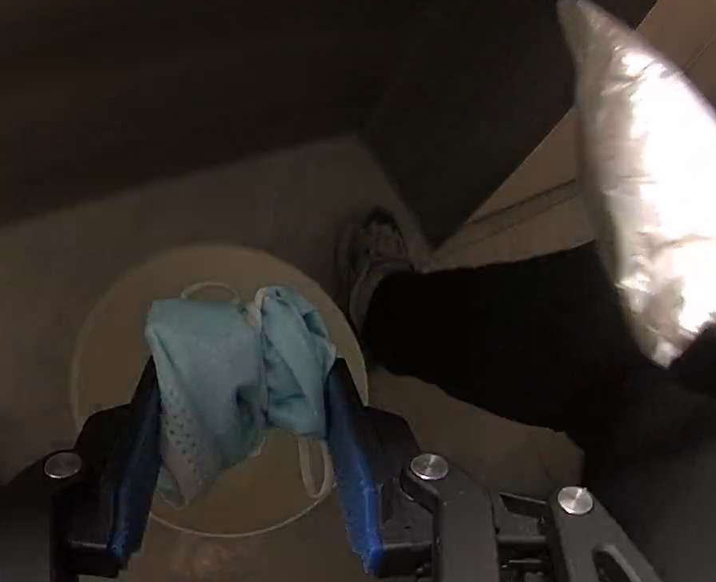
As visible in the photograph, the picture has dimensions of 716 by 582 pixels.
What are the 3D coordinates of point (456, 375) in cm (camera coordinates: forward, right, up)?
(47.6, 9.8, -8.2)

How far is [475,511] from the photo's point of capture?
0.238 feet

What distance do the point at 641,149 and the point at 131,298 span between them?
0.382 metres

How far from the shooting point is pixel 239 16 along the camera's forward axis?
495mm

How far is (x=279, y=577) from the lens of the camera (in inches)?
22.07

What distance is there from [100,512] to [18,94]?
0.527m

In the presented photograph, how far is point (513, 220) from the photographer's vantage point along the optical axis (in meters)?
0.964

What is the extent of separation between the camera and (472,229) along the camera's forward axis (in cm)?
90.8

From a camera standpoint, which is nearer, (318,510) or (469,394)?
(469,394)

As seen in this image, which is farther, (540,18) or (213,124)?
(213,124)

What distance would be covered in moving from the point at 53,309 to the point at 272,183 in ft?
1.320

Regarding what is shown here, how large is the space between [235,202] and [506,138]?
423 millimetres

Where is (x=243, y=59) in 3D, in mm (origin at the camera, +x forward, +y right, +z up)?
(566, -137, 294)

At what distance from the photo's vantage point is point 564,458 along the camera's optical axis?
0.816m

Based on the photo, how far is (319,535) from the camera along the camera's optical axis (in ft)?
1.976

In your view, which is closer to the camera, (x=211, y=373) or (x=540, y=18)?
(x=211, y=373)

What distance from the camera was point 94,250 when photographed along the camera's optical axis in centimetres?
63.4

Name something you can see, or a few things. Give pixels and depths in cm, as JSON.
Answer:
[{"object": "round pale bin", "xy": [94, 332], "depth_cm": 34.9}, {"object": "crumpled blue face mask", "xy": [236, 365], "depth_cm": 10.6}]
